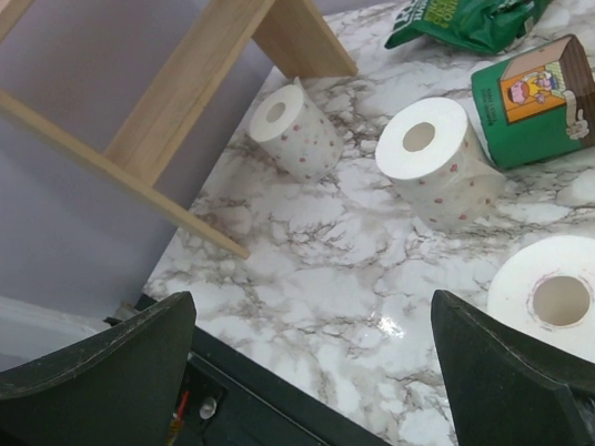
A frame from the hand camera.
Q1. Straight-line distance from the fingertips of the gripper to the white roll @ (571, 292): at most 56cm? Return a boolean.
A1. True

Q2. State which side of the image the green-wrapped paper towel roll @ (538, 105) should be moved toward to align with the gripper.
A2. Left.

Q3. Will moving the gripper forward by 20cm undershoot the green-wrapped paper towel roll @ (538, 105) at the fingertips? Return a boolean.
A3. True

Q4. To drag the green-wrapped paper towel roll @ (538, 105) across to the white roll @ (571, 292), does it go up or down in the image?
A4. Down.

